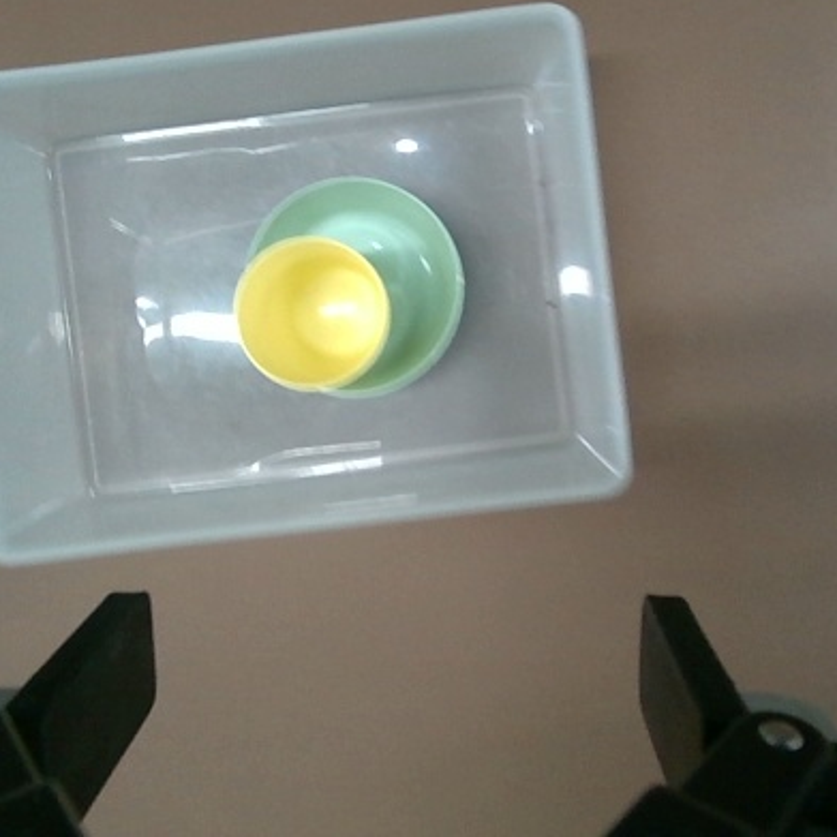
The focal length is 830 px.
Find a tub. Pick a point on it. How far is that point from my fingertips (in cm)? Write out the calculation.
Where the fingertips would meet: pixel (397, 646), depth ≈ 16.4 cm
Tub: pixel (11, 347), depth ≈ 44.3 cm
Ahead = object depth - fingertip depth = 44.3 - 16.4 = 27.9 cm
Right of the fingertips ≈ -22.5 cm
Down from the fingertips ≈ -5.4 cm
Straight-line distance = sqrt(ahead^2 + right^2 + down^2) = sqrt(27.9^2 + (-22.5)^2 + (-5.4)^2) = 36.2 cm
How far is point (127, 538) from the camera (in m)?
0.393
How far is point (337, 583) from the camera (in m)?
0.498
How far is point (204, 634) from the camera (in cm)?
49.8
